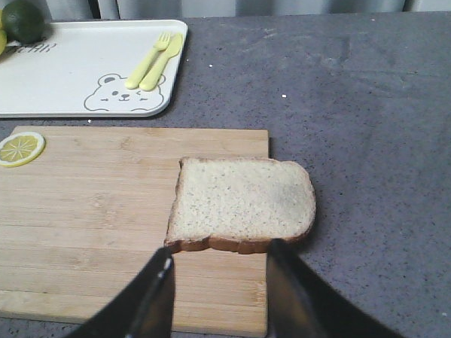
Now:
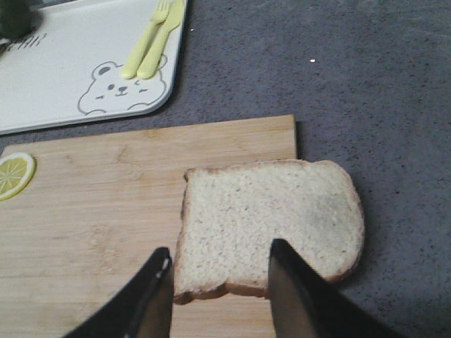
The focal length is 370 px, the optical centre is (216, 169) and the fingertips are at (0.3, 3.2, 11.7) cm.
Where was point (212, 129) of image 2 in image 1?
[202, 133]
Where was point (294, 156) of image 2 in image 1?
[267, 157]
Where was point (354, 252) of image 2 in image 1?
[307, 223]
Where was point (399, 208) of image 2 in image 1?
[341, 204]
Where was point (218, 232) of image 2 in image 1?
[206, 202]
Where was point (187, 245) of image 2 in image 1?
[180, 209]
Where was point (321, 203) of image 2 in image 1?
[285, 189]
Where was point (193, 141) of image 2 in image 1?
[186, 140]
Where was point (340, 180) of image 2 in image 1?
[300, 175]
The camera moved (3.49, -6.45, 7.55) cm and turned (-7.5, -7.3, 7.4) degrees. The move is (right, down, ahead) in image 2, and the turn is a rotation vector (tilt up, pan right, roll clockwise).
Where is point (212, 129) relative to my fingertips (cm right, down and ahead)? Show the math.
In image 1: (202, 133)
Lens distortion: small
With the camera's turn undone = (202, 133) rotated by (7.5, 7.3, -7.4) degrees = (242, 82)
Shift in y = 82 - 129 = -47 px
Pixels from centre = 82 - 169 = -87 px
Depth = (focal length × move down - pixels from centre × move ahead) / shift = (370 × (-6.45) - (-87) × 7.55) / (-47) = (-2386.5 - (-656.85)) / (-47) = -1729.65 / (-47) = 36.8 cm
Right of the camera = (x - centre x) × depth / focal length = (212 - 216) × 36.8 / 370 = -0.4 cm
Down from the camera = (y - centre y) × depth / focal length = (129 - 169) × 36.8 / 370 = -4.0 cm
Offset = (right, down, depth) - fingertips = (-0.4, -4.0, 36.8) - (0.3, 3.2, 11.7) = (-0.7, -7.2, 25.1) cm
Between the fingers? no
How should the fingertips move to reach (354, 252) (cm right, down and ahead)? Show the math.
In image 1: (307, 223)
Lens distortion: small
With the camera's turn undone = (307, 223) rotated by (7.5, 7.3, -7.4) degrees = (361, 160)
Shift in y = 160 - 252 = -92 px
Pixels from centre = 160 - 169 = -9 px
Depth = (focal length × move down - pixels from centre × move ahead) / shift = (370 × (-6.45) - (-9) × 7.55) / (-92) = (-2386.5 - (-67.95)) / (-92) = -2318.55 / (-92) = 25.2 cm
Right of the camera = (x - centre x) × depth / focal length = (354 - 216) × 25.2 / 370 = 9.4 cm
Down from the camera = (y - centre y) × depth / focal length = (252 - 169) × 25.2 / 370 = 5.7 cm
Offset = (right, down, depth) - fingertips = (9.4, 5.7, 25.2) - (0.3, 3.2, 11.7) = (9.1, 2.5, 13.5) cm
Between the fingers? no
